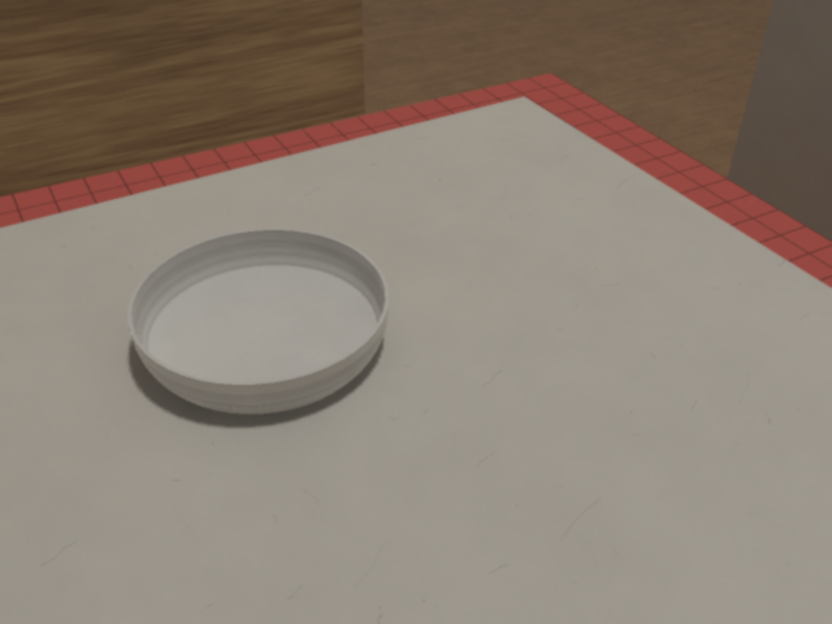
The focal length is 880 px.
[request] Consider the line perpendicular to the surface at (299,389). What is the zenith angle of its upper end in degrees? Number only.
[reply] 84
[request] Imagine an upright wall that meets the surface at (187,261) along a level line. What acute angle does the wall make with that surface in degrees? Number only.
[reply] 6
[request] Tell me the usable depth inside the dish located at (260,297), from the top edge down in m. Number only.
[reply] 0.018
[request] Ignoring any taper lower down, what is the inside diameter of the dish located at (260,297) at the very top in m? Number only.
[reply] 0.104
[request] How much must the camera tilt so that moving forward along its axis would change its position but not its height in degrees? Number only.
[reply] 38
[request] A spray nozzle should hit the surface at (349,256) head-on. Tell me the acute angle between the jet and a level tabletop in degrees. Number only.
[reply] 5
